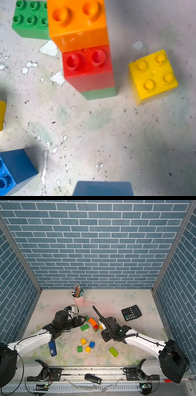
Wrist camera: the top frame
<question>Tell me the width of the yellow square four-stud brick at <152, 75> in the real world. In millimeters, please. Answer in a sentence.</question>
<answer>The real width of the yellow square four-stud brick at <152, 75> is roughly 35 mm.</answer>
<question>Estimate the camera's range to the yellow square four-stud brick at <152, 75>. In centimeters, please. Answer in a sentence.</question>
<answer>The camera sees the yellow square four-stud brick at <152, 75> at a depth of 14.1 cm.</answer>
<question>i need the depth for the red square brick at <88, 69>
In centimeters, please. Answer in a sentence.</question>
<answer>The red square brick at <88, 69> has a depth from the camera of 10.7 cm.</answer>
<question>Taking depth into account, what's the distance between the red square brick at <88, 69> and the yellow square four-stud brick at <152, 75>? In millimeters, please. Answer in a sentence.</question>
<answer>The red square brick at <88, 69> and the yellow square four-stud brick at <152, 75> sit about 62 mm from each other.</answer>
